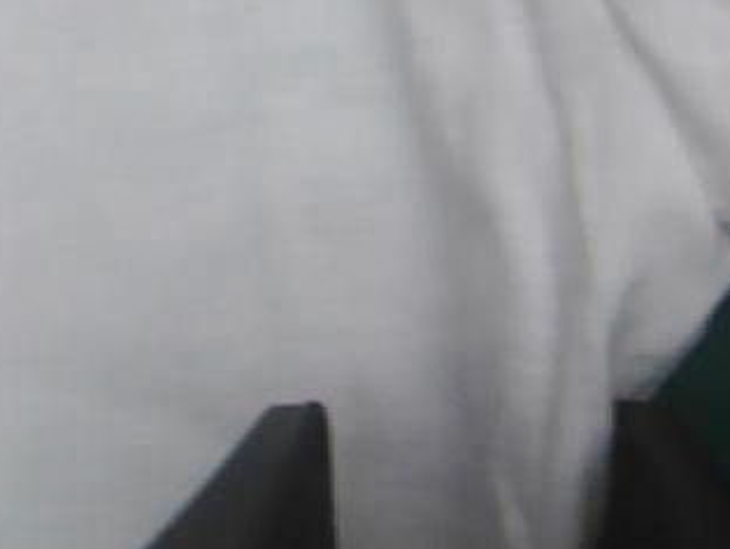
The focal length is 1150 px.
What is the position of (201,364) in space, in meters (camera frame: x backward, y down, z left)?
(-0.146, 0.011, 0.020)

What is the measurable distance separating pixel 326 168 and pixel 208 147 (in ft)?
0.055

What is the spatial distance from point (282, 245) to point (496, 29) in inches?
1.47

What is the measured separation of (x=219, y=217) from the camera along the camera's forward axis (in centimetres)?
14.3

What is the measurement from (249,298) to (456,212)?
3.1 cm

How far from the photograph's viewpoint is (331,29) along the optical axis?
0.136 m

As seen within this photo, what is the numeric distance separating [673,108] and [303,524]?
0.181 ft

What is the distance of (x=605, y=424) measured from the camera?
118 mm

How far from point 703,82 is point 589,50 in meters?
0.012

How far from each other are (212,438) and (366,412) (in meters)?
0.022

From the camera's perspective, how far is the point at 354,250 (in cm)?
13.5

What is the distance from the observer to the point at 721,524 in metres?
0.092

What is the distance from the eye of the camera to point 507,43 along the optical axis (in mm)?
123

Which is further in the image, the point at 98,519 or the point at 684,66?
the point at 98,519

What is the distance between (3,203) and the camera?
0.157m

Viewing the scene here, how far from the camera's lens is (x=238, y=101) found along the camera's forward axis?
5.56 inches

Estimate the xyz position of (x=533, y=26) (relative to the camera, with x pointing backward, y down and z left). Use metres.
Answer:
(-0.121, -0.027, -0.018)

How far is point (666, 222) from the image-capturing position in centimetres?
11.7

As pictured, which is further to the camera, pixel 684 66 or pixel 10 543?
pixel 10 543

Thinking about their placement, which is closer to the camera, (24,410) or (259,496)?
(259,496)

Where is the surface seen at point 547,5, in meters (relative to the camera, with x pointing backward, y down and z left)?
(-0.120, -0.029, -0.020)
